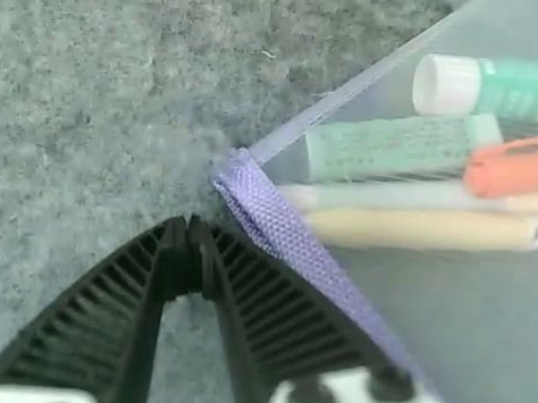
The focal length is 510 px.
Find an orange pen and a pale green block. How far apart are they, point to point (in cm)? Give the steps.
Orange pen: at (527, 167), depth ~ 15.2 cm
Pale green block: at (391, 151), depth ~ 15.4 cm
Difference across the image ~ 4.0 cm
Depth difference = 15.4 - 15.2 = 0.2 cm
Straight-line distance = sqrt(difference across the image**2 + depth difference**2) = sqrt(4.0**2 + 0.2**2) = 4.0 cm
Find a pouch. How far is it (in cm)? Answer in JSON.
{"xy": [257, 203], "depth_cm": 13.5}
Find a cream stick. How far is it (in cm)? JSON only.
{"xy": [418, 229], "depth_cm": 14.9}
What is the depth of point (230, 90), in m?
0.17
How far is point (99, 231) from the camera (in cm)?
15.4
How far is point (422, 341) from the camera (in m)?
0.14
